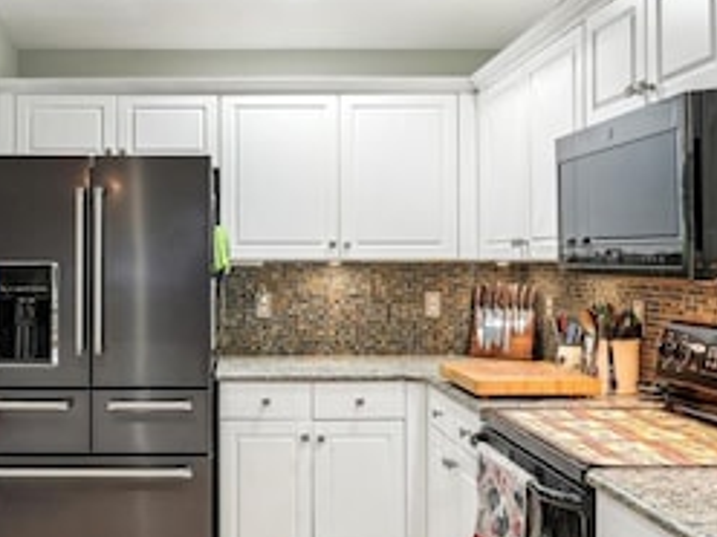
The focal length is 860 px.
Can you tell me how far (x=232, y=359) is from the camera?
4.04 m

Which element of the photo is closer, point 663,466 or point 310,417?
point 663,466

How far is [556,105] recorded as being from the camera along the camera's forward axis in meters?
3.21

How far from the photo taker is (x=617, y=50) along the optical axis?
108 inches

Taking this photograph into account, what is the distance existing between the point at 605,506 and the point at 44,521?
7.20ft

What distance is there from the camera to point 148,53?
414 cm

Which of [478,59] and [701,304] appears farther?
[478,59]

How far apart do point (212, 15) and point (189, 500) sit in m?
2.12

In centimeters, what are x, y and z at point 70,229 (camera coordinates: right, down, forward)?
(-112, -15, 320)

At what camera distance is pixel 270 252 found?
390cm

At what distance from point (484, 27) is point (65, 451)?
2.67m

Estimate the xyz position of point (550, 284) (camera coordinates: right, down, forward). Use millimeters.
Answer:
(851, 73, 4079)

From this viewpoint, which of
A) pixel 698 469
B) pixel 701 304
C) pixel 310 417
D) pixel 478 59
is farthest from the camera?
pixel 478 59

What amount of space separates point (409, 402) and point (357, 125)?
127 centimetres

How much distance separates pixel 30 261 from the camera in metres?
3.18

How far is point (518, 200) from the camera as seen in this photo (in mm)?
3575

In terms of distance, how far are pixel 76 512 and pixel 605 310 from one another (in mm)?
2164

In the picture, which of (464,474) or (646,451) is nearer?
(646,451)

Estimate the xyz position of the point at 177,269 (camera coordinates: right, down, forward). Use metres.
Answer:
(-0.71, 0.01, 3.27)

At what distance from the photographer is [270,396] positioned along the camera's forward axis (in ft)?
11.7

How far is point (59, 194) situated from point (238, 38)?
134 centimetres

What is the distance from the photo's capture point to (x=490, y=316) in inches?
163

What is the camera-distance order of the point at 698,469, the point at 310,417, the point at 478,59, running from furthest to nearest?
the point at 478,59 → the point at 310,417 → the point at 698,469
